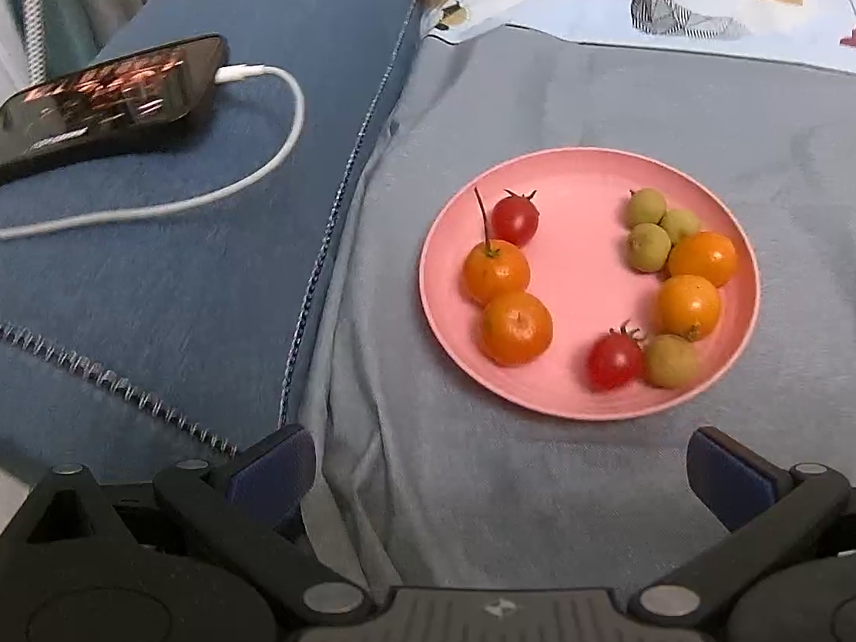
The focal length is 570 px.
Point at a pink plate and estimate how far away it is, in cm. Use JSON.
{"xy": [582, 271], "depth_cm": 35.2}
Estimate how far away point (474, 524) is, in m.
0.267
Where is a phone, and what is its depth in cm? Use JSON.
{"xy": [106, 102], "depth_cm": 22.4}
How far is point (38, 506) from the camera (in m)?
0.066
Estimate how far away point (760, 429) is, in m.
0.287
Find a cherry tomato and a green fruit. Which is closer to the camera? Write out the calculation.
Cherry tomato: at (515, 217), depth: about 35.8 cm
Green fruit: at (671, 361), depth: about 28.9 cm
Comparison: 28.9 < 35.8
Answer: green fruit
